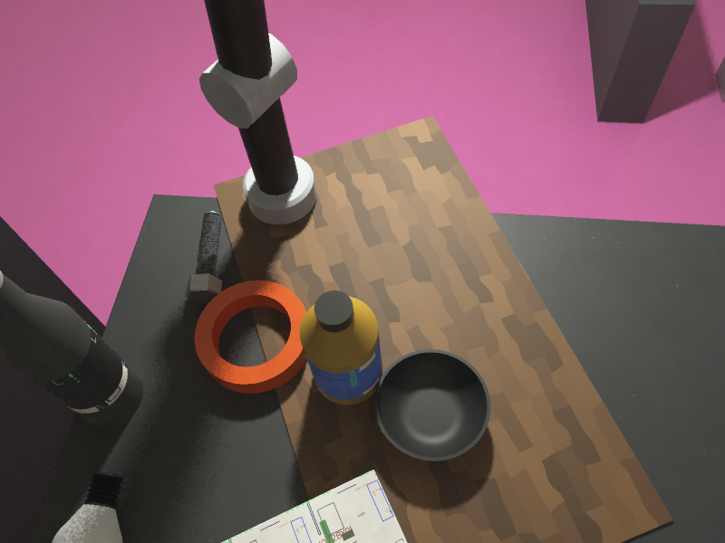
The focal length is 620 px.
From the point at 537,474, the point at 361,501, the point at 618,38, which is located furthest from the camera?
the point at 618,38

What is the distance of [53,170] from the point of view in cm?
159.5

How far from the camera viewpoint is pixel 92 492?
518 mm

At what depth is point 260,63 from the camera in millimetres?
518

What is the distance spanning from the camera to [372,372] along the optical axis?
53.9 cm

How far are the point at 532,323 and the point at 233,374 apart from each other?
0.945 ft

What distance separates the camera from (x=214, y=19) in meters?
0.477

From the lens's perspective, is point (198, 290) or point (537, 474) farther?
point (198, 290)

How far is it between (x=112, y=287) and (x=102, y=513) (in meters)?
0.977

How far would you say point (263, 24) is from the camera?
0.492 meters

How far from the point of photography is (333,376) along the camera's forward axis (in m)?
0.516

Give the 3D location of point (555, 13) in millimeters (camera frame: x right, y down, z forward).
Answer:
(552, -739, 1780)

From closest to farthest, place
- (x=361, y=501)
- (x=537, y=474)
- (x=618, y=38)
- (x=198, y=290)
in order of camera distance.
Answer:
(x=361, y=501) < (x=537, y=474) < (x=198, y=290) < (x=618, y=38)

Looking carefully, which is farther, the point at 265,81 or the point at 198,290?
the point at 198,290

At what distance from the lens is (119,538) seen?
0.502m

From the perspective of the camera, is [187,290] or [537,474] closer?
[537,474]

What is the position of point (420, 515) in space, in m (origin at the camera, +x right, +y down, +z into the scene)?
(0.049, 0.204, 0.520)

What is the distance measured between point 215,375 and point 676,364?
0.425m

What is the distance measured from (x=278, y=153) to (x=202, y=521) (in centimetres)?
34.4

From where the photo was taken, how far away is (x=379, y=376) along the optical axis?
567 millimetres

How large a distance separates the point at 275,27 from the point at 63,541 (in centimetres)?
163.6

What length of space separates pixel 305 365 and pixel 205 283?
13.0 centimetres

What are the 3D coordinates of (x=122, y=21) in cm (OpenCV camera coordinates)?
(-72.7, -76.0, 189.2)
